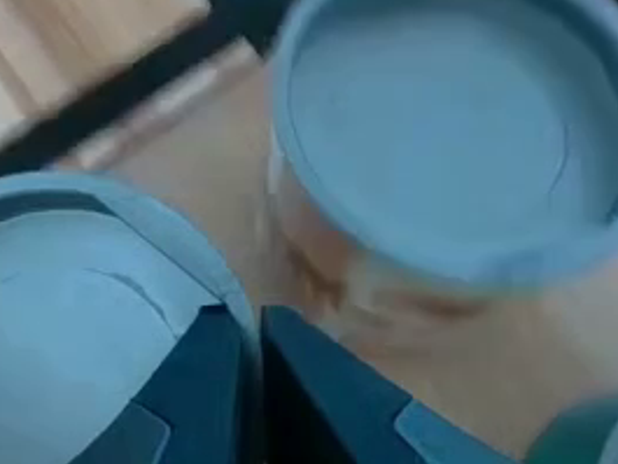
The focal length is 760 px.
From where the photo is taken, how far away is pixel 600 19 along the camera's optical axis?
0.138m

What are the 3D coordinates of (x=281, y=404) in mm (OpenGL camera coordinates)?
(-4, -20, -88)

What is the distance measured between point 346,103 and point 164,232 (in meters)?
0.042

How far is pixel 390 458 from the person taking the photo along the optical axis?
6.6 cm

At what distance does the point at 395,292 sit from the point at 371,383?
49mm

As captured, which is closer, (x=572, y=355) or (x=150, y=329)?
(x=150, y=329)

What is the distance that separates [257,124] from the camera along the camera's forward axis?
0.179m

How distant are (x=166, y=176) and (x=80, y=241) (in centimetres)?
6.2

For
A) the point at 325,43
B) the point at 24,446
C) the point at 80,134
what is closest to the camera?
the point at 24,446

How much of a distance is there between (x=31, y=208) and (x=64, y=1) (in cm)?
27.4

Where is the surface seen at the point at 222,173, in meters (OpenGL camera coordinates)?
(-0.021, 0.014, -0.176)

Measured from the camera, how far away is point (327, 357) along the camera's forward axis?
0.089 metres

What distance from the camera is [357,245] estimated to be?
0.392 feet

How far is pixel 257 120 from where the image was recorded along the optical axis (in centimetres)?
18.0

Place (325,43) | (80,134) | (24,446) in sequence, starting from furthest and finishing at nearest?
(80,134), (325,43), (24,446)

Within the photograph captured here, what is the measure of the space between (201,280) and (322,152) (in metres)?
0.031

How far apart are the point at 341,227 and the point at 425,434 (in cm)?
5.1

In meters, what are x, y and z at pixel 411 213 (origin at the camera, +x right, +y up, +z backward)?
(0.016, 0.003, -0.125)

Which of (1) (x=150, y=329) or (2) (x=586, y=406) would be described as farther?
(2) (x=586, y=406)

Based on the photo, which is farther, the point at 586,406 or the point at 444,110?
the point at 586,406

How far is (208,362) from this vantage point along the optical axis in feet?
0.277

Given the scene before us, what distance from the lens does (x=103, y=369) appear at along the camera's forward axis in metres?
0.108

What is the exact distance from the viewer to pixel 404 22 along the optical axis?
0.467ft
